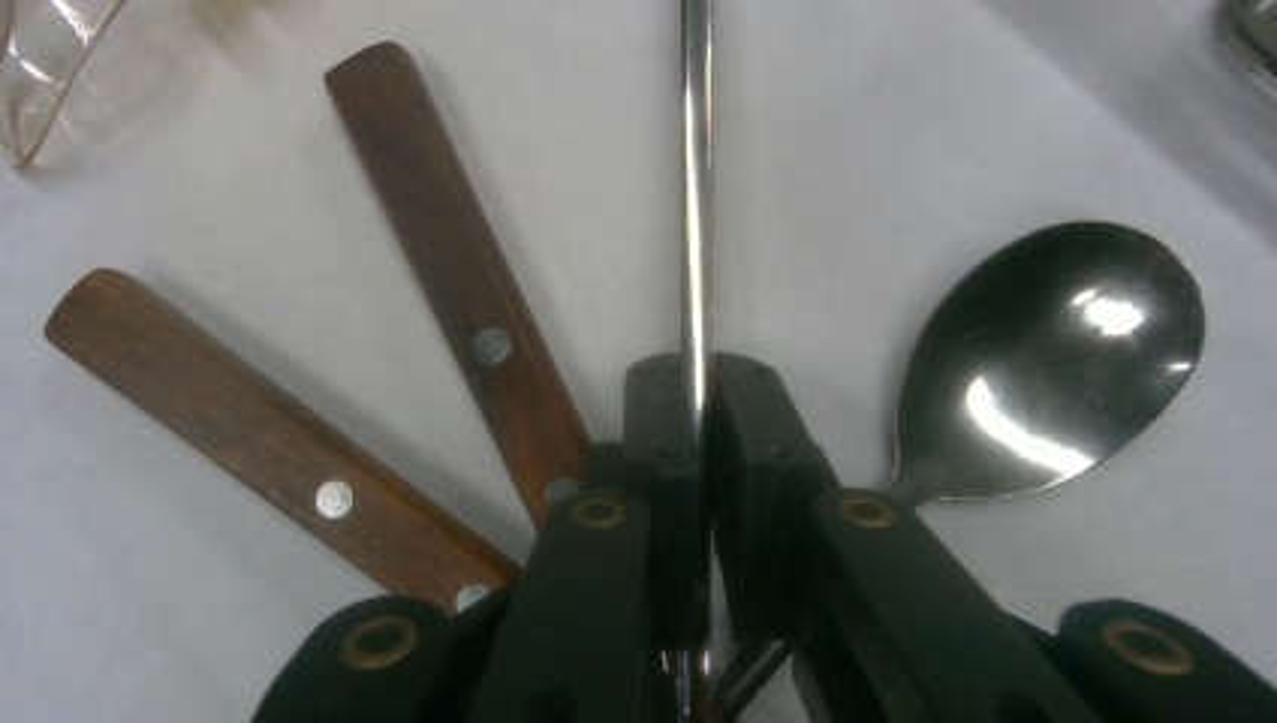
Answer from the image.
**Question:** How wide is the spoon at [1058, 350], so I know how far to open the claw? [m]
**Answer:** ~0.035 meters

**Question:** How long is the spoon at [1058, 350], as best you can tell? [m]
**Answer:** ~0.050 meters

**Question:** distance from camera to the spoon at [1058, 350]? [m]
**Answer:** ~0.101 meters

